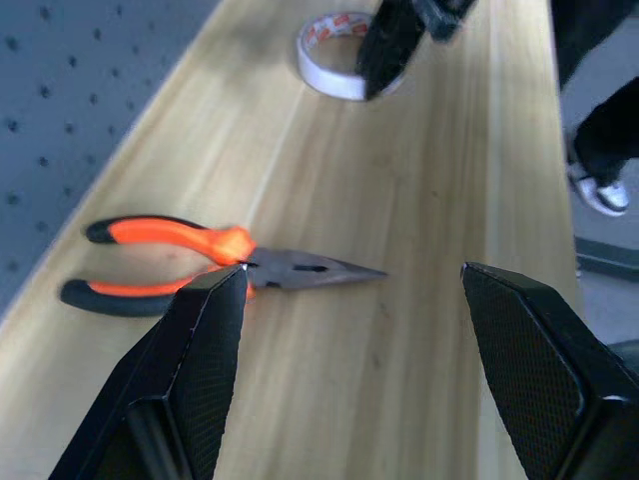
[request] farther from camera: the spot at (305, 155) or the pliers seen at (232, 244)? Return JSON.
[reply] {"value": "spot at (305, 155)"}
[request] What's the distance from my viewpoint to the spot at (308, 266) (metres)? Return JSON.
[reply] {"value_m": 0.199}
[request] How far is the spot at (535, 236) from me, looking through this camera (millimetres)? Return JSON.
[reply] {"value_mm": 218}
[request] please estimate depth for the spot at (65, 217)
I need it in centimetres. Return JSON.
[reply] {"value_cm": 21.7}
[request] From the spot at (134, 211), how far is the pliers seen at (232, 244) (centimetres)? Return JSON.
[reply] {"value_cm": 6.4}
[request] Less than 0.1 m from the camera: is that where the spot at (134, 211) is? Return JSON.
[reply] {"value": false}
